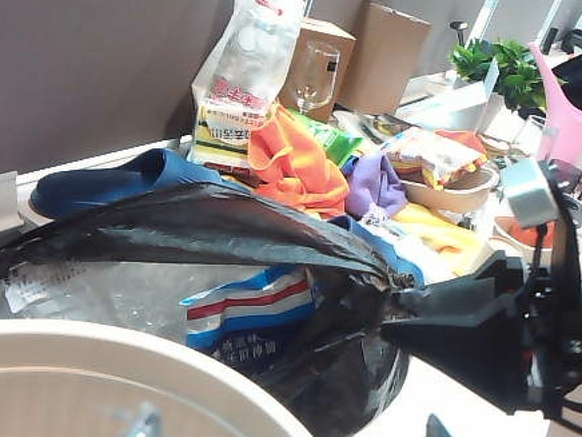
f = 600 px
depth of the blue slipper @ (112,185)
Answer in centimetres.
81.8 centimetres
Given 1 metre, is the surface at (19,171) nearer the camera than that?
yes
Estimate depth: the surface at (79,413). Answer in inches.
11.4 inches
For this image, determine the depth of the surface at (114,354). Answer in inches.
11.1 inches
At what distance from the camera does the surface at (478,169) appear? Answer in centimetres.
103.7 centimetres
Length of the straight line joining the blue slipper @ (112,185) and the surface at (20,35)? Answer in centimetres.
21.1 centimetres
